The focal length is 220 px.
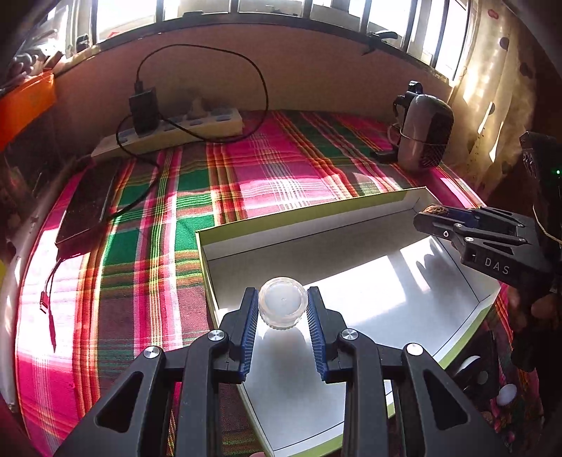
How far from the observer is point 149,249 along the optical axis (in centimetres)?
16.0

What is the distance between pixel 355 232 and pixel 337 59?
400 millimetres

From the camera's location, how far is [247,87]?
1.125ft

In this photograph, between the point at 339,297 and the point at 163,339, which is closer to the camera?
the point at 163,339

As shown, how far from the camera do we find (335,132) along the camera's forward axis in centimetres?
35.2

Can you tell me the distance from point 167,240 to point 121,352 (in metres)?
0.101

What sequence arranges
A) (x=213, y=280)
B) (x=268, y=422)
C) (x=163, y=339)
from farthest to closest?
1. (x=213, y=280)
2. (x=163, y=339)
3. (x=268, y=422)

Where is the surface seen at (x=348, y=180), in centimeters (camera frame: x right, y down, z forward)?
(8.2, -7.0, 24.8)

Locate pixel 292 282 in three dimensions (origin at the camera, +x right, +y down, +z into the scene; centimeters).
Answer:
(0.6, 2.4, 12.0)

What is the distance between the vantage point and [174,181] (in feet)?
0.719

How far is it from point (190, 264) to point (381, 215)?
0.616 ft

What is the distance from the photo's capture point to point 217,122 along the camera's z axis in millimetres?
278

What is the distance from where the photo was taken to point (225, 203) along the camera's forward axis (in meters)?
0.201

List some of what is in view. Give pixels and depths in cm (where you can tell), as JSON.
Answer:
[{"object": "dark tablet", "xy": [88, 207]}, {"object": "white box", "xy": [355, 225], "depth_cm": 19.6}, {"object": "small clear plastic jar", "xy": [283, 307]}]

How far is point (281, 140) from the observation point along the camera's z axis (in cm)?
30.2

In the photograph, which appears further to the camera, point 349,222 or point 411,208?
point 411,208

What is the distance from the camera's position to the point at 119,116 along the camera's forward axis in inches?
11.01

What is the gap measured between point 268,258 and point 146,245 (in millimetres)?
108
